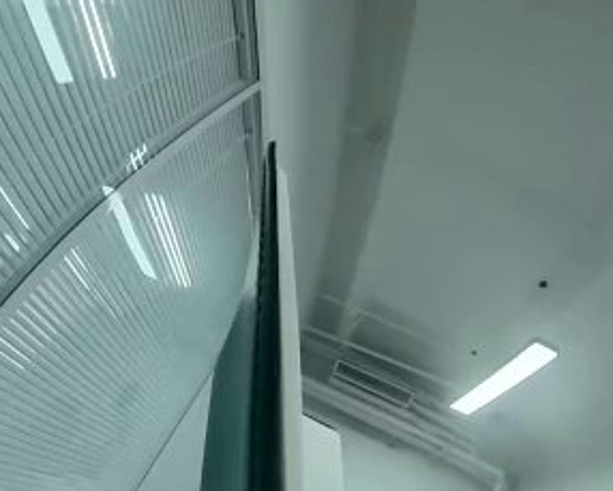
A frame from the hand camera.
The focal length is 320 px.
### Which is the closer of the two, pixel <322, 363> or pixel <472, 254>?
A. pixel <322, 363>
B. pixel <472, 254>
B

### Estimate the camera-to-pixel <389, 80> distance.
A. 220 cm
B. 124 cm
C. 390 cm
A

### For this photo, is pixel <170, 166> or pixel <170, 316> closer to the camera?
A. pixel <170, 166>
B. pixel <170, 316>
A

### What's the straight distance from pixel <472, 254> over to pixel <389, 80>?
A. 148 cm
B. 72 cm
A

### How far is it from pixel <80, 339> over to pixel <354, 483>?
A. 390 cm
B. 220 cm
A

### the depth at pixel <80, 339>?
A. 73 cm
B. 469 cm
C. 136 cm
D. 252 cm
A

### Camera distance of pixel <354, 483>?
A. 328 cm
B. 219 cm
A

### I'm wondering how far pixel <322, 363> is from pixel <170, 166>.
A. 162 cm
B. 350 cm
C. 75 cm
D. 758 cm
B

